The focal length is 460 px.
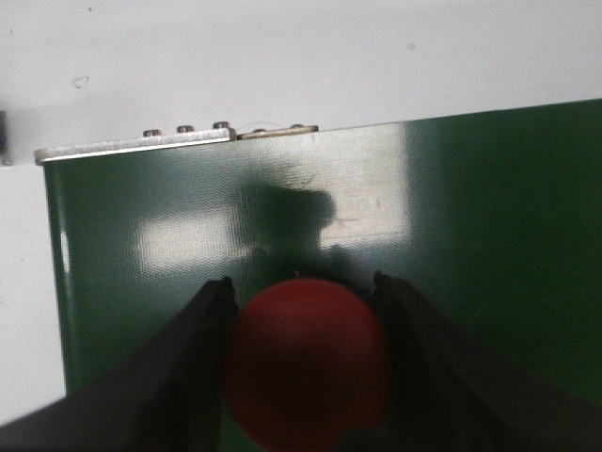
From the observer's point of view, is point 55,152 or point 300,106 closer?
point 55,152

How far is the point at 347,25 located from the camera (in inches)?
10.10

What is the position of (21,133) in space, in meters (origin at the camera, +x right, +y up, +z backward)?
(-0.151, 0.039, -0.250)

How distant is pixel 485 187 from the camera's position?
0.18 metres

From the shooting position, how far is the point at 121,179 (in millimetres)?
182

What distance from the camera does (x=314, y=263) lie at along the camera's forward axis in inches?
7.22

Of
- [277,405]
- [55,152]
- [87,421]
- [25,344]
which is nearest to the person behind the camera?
[87,421]

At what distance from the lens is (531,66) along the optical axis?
10.11 inches

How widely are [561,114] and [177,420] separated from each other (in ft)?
0.59

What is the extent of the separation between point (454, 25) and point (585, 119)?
10.1 cm

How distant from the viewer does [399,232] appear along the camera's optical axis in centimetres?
18.4

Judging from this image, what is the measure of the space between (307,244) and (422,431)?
0.331 feet

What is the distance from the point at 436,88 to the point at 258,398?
0.20 metres

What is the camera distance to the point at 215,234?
183 mm

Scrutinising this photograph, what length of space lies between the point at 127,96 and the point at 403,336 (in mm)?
210

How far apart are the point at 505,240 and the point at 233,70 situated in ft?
0.54

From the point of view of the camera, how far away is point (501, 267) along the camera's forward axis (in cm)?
18.4

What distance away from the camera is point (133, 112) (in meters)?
0.25

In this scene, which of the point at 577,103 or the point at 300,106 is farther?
the point at 300,106

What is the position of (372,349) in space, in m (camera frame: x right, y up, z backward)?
(0.016, -0.033, -0.106)

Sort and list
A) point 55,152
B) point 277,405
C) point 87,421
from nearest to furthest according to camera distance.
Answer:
point 87,421
point 277,405
point 55,152

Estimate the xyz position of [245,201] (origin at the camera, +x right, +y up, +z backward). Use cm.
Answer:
(-2.3, 0.2, -18.4)

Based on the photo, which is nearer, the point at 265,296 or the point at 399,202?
the point at 265,296
